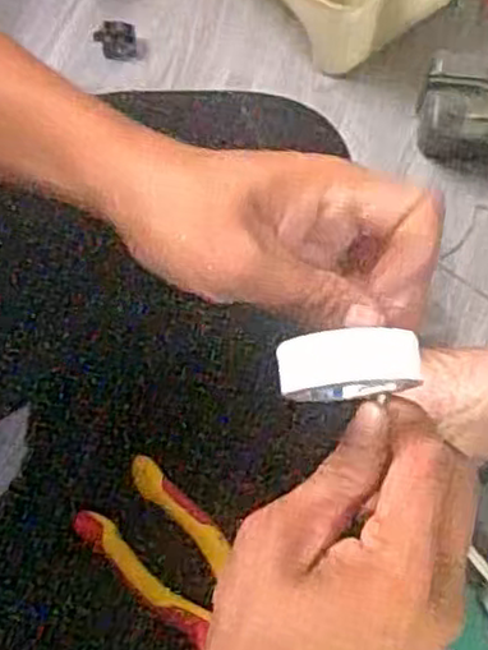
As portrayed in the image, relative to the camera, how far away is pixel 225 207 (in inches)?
12.85

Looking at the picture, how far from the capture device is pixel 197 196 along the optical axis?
1.089 ft

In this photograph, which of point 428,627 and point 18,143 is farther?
point 18,143

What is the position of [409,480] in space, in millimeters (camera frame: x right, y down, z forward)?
(56, 52, 299)

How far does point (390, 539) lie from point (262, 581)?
4.5 centimetres

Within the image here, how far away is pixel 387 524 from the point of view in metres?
0.291

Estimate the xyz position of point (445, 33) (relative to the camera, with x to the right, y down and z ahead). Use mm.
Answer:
(170, -245, 717)

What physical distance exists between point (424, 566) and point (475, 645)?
294 millimetres

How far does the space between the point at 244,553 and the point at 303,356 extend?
0.232 feet

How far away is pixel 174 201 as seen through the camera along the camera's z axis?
33.5cm

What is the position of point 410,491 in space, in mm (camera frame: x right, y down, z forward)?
(56, 55, 296)

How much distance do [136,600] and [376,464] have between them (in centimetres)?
21.5

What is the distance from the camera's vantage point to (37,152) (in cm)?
36.5

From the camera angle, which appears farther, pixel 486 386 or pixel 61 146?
pixel 486 386

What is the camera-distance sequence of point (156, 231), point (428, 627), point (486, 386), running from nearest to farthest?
point (428, 627), point (156, 231), point (486, 386)

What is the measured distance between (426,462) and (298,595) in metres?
0.062

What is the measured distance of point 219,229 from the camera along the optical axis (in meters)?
0.326

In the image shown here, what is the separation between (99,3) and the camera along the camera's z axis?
2.461 feet

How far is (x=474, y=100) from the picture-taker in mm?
623

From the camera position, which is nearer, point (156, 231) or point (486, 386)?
point (156, 231)

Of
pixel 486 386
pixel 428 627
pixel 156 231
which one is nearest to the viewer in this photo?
pixel 428 627

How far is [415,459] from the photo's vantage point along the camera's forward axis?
0.304m
